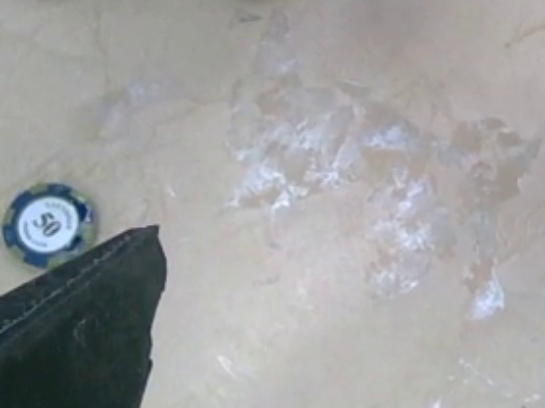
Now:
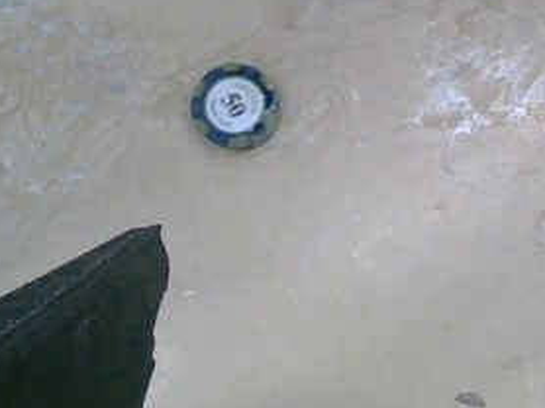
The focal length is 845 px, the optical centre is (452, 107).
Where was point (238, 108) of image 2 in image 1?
[52, 227]
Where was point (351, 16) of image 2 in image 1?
[154, 117]
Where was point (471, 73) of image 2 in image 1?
[280, 149]
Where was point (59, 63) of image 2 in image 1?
out of view
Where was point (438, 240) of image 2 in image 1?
[275, 313]
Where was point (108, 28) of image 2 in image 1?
out of view
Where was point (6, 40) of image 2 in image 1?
out of view
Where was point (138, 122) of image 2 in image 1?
out of view
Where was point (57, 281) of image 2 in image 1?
on the gripper
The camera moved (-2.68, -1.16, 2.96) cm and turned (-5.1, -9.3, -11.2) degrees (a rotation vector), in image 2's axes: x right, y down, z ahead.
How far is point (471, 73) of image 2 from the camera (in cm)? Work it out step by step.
Same point in image 1: (280, 149)
Lens distortion: small
With the camera's turn undone = (280, 149) rotated by (5.1, 9.3, 11.2) degrees = (421, 54)
Shift in x = 421 - 471 = -50 px
Pixels from centre = 421 - 452 = -31 px
Depth = (focal length × move right - pixels from centre × move ahead) / shift = (845 × (-2.68) - (-31) × 2.96) / (-50) = (-2264.6 - (-91.76)) / (-50) = -2172.84 / (-50) = 43.5 cm
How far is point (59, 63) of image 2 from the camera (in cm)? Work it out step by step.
Same point in image 1: out of view, so can't triangulate
Depth ≈ 39.7 cm
